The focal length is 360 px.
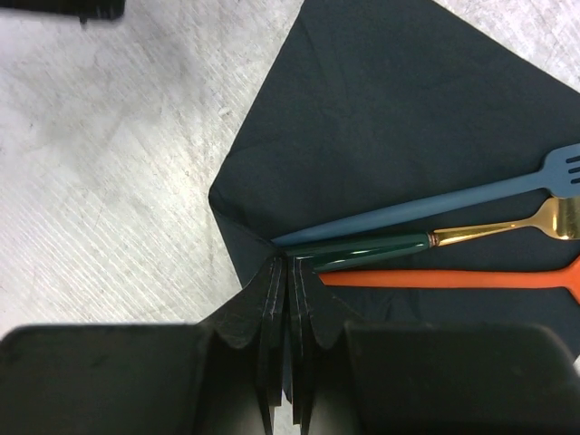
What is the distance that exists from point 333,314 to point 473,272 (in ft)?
0.374

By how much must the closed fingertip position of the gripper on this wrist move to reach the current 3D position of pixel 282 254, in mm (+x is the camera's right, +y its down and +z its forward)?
(0, -1, 17)

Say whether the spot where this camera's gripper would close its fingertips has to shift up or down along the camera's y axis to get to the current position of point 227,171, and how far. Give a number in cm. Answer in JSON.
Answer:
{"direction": "up", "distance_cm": 4.0}

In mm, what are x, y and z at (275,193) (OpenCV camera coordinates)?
(-6, -11, 174)

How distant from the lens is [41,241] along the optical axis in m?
0.188

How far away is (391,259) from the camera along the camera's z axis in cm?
17.4

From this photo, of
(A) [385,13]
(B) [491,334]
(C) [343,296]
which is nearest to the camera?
(B) [491,334]

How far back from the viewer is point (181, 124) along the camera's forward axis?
0.172m

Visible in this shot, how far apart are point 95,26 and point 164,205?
0.090m

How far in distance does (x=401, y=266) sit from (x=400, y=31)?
0.108m

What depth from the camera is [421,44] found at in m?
0.157

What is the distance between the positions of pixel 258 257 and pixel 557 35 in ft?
0.541

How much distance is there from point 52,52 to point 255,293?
6.39 inches

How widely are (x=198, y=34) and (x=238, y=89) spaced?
3.1cm

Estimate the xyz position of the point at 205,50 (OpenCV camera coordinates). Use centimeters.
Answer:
(-3.9, -7.7, 16.5)

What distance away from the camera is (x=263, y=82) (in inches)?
6.51

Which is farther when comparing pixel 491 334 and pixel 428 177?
pixel 428 177

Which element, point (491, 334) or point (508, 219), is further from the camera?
point (508, 219)

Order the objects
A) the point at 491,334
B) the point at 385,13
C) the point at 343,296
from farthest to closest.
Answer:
1. the point at 343,296
2. the point at 385,13
3. the point at 491,334

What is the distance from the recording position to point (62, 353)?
0.030 m

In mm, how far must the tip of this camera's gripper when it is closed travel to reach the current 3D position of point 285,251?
20

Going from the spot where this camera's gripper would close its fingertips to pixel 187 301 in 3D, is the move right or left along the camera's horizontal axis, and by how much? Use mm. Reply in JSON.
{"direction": "left", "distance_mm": 50}

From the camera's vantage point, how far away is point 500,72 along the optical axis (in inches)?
6.16

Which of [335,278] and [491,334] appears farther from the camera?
[335,278]

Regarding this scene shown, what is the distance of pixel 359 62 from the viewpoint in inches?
6.32

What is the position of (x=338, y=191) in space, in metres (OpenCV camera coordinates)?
(0.024, -0.012, 0.171)

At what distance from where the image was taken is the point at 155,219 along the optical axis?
0.595 feet
